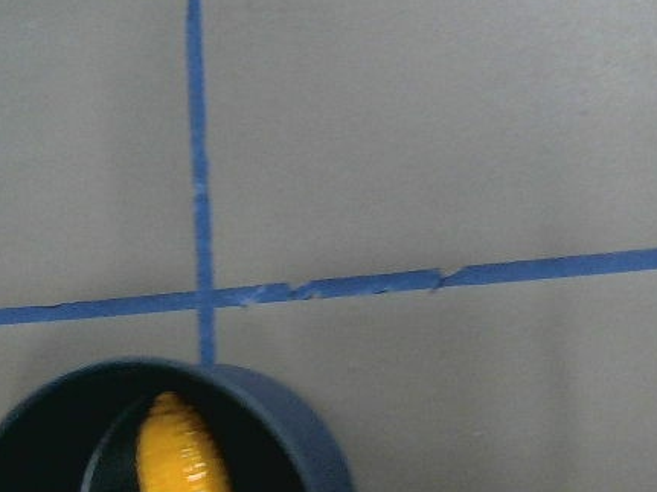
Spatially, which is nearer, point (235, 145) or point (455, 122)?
point (455, 122)

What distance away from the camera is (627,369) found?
0.331 metres

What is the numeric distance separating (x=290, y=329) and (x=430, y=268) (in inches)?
3.18

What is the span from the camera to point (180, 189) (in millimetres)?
399

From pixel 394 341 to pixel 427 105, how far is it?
124 millimetres

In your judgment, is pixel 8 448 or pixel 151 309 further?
pixel 151 309

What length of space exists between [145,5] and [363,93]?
0.146 meters

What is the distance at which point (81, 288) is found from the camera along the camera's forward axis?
0.406 meters

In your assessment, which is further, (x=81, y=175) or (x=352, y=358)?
(x=81, y=175)

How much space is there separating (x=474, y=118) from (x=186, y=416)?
0.691 ft

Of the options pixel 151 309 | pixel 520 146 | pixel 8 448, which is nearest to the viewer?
pixel 8 448

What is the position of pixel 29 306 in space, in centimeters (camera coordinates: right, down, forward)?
(-17.4, 3.6, 41.3)

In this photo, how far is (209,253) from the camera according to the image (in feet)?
1.279

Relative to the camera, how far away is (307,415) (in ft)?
1.126

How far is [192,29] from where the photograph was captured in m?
0.410

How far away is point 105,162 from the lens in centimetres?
41.3

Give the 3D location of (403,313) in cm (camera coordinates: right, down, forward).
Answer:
(3.8, 3.4, 36.0)

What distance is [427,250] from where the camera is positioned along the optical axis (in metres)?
0.361

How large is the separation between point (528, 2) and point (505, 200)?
0.340ft

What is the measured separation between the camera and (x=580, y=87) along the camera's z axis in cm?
35.2

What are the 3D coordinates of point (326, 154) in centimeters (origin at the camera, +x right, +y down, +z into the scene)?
(-0.1, -4.9, 38.0)

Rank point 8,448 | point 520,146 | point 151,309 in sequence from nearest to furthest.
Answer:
point 8,448, point 520,146, point 151,309

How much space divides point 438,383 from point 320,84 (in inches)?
6.74
